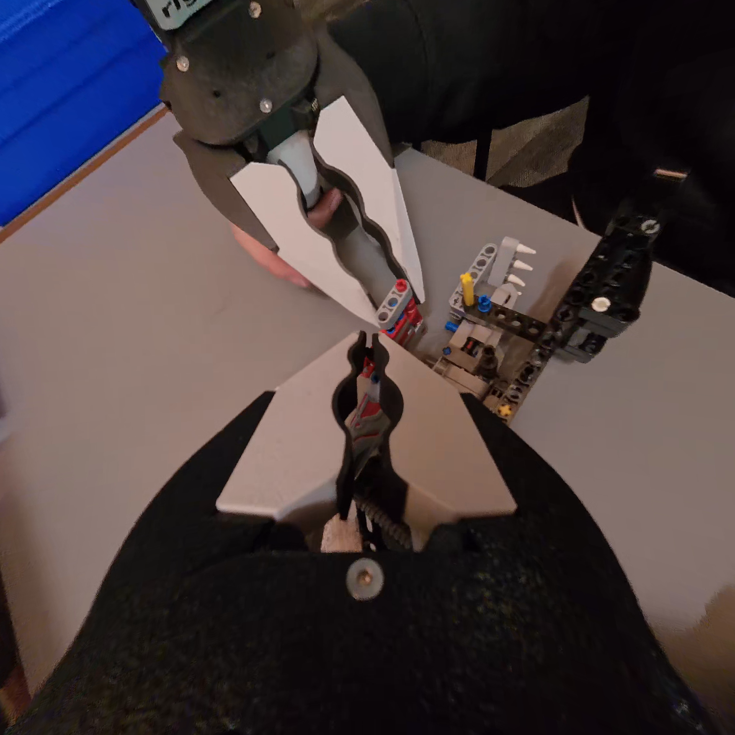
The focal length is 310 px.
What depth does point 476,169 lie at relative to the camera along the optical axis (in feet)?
2.344

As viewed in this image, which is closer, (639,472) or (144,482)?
(639,472)

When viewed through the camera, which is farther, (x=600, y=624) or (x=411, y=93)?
(x=411, y=93)

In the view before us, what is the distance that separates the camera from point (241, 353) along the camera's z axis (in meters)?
0.228

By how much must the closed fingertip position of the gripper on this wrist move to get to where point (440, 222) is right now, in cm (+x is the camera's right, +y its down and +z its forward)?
(5.5, -9.5, 8.0)

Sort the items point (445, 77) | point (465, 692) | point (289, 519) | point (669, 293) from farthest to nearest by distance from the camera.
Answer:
point (445, 77) > point (669, 293) > point (289, 519) > point (465, 692)

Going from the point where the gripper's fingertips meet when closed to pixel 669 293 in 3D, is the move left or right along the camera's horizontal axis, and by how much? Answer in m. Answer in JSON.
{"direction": "right", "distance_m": 0.176}

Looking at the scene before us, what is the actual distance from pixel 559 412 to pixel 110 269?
1.282 ft

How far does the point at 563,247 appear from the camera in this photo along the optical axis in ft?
0.670

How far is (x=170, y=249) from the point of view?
0.286 metres

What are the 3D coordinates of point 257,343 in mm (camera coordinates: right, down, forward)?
(-81, -18, 228)

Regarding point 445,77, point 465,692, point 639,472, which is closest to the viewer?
point 465,692

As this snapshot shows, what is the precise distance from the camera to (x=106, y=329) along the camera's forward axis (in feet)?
0.874

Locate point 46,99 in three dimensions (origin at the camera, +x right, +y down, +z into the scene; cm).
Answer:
(-33.8, -28.3, 32.5)

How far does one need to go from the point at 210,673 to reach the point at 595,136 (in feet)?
1.259

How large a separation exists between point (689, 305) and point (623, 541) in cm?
13.6

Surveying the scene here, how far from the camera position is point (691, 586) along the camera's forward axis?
0.133m

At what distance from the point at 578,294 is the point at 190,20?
0.213 meters

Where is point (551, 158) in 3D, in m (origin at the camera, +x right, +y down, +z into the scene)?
(0.704, -0.799, 1.178)

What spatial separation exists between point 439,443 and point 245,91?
176 millimetres

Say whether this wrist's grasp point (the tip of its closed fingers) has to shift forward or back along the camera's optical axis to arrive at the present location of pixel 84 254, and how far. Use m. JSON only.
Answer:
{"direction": "forward", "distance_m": 0.159}

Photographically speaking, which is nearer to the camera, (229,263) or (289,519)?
(289,519)

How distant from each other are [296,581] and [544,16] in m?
0.352

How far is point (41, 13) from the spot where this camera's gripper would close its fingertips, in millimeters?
462

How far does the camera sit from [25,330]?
28.8cm

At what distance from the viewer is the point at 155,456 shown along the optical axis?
0.696ft

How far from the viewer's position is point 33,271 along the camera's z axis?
1.047 feet
